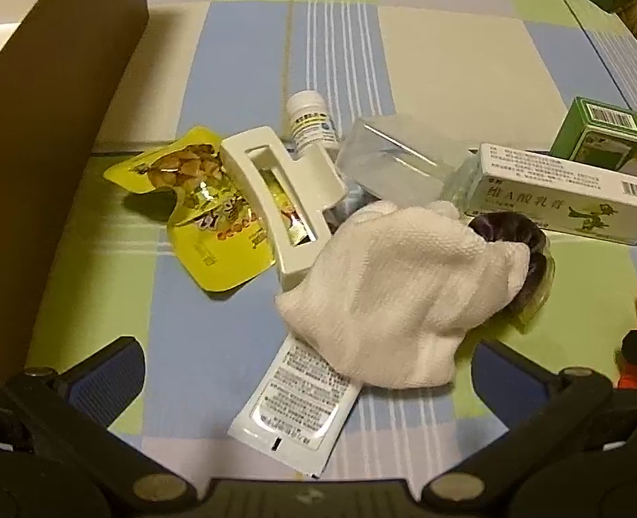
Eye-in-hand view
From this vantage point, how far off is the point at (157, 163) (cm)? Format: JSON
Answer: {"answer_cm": 26.8}
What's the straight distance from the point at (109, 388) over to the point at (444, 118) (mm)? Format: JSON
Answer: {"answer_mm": 290}
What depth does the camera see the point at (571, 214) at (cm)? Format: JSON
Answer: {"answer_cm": 27.6}
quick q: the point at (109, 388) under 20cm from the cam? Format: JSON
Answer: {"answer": true}
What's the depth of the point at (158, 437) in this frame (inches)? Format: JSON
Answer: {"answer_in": 8.3}
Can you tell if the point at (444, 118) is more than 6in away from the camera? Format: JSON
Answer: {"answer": true}
